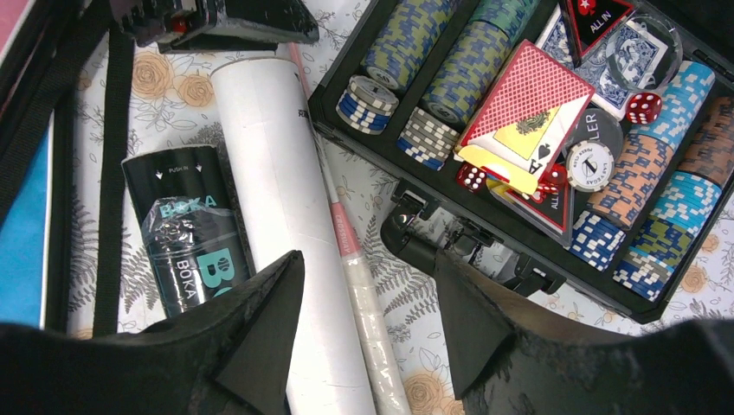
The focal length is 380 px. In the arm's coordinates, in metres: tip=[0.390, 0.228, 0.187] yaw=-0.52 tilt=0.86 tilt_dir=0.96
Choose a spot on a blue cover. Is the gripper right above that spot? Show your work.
Blue cover: at (23, 226)
Spot straight below the gripper: (351, 228)
Offset right in the image ≈ -0.248 m
Offset up in the image ≈ 0.006 m
Image right, in the arm's axes = (cos(yaw), sin(yaw)) = (cos(-0.52), sin(-0.52)) = (0.868, -0.497)
Image up, in the arm's axes = (-sin(yaw), cos(yaw)) = (0.497, 0.868)
Move = offset right × image right + offset up × image up = -0.248 × (0.868, -0.497) + 0.006 × (0.497, 0.868) = (-0.212, 0.128) m
Target = tip + move = (0.390, 0.228) + (-0.212, 0.128) = (0.178, 0.356) m
Distance to move = √((-0.212)² + 0.128²) = 0.248 m
Lined up (within 0.02 m)? 0.248 ≥ 0.02, so no
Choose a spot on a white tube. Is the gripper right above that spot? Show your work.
White tube: at (263, 108)
Spot straight below the gripper: (351, 228)
Offset right in the image ≈ -0.062 m
Offset up in the image ≈ 0.088 m
Image right, in the arm's axes = (cos(yaw), sin(yaw)) = (cos(-0.52), sin(-0.52)) = (0.868, -0.497)
Image up, in the arm's axes = (-sin(yaw), cos(yaw)) = (0.497, 0.868)
Move = offset right × image right + offset up × image up = -0.062 × (0.868, -0.497) + 0.088 × (0.497, 0.868) = (-0.010, 0.107) m
Target = tip + move = (0.390, 0.228) + (-0.010, 0.107) = (0.380, 0.335) m
Distance to move = √((-0.010)² + 0.107²) = 0.107 m
Lined up (within 0.02 m)? 0.107 ≥ 0.02, so no
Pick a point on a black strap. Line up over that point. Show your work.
Black strap: at (118, 86)
Spot straight below the gripper: (351, 228)
Offset right in the image ≈ -0.190 m
Offset up in the image ≈ 0.119 m
Image right, in the arm's axes = (cos(yaw), sin(yaw)) = (cos(-0.52), sin(-0.52)) = (0.868, -0.497)
Image up, in the arm's axes = (-sin(yaw), cos(yaw)) = (0.497, 0.868)
Move = offset right × image right + offset up × image up = -0.190 × (0.868, -0.497) + 0.119 × (0.497, 0.868) = (-0.106, 0.198) m
Target = tip + move = (0.390, 0.228) + (-0.106, 0.198) = (0.284, 0.426) m
Distance to move = √((-0.106)² + 0.198²) = 0.225 m
Lined up already (within 0.02 m)? 0.225 ≥ 0.02, so no
